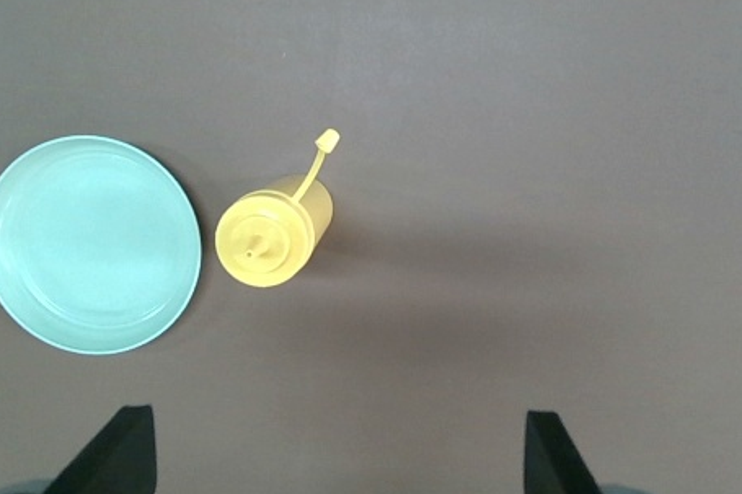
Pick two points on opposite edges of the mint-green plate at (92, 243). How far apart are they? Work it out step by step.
Physical size: about 19.7 cm
Edge pixels: (91, 136), (91, 352)
Size in pixels = 352 - 136 = 216 px
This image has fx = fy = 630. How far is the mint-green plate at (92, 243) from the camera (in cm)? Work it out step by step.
Distance = focal length * physical size / size in pixels = 630 * 19.7 / 216 = 57.5 cm
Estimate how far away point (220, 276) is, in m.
0.586
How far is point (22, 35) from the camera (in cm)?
56.1
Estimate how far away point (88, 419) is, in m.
0.604
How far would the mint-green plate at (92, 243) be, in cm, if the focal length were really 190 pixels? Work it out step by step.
Distance = focal length * physical size / size in pixels = 190 * 19.7 / 216 = 17.3 cm
